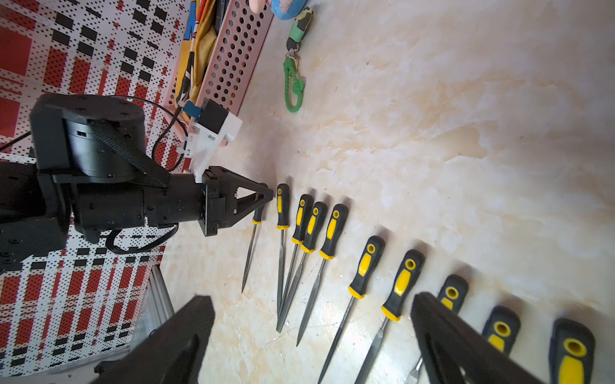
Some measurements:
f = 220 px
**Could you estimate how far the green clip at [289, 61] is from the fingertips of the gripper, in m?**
0.352 metres

